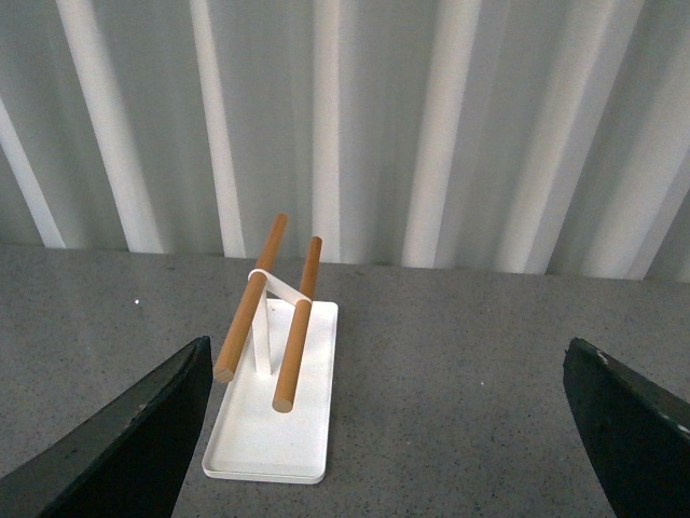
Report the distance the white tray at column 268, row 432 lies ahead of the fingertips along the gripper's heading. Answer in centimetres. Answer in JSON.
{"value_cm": 19.8}
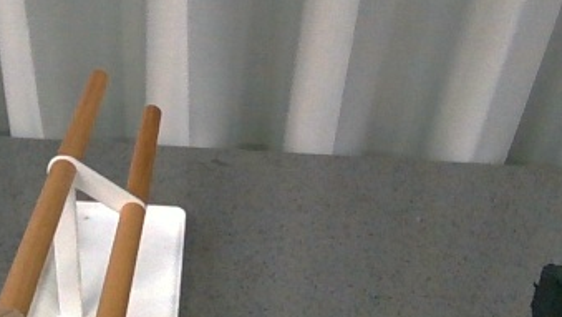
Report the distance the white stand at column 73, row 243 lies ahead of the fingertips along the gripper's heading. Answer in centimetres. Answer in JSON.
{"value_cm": 26.7}
